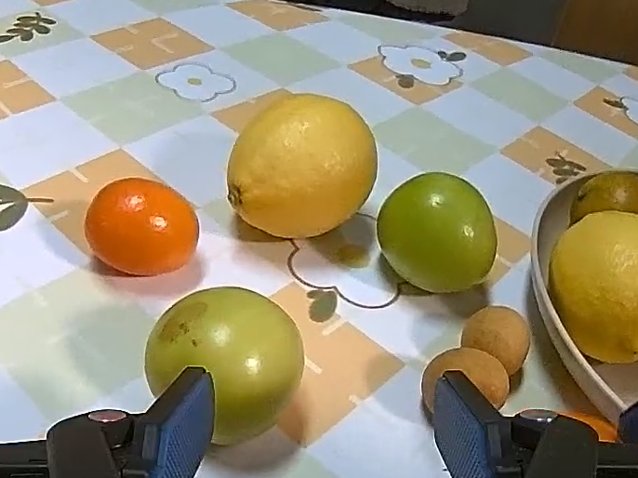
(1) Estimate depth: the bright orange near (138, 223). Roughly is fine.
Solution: Roughly 241 mm.
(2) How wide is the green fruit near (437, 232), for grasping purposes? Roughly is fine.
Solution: Somewhere near 45 mm.
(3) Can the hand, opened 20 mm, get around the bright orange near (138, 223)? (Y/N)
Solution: N
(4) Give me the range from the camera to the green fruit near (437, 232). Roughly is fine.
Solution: 259 mm from the camera.
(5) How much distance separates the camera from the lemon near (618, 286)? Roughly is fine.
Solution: 234 mm from the camera.
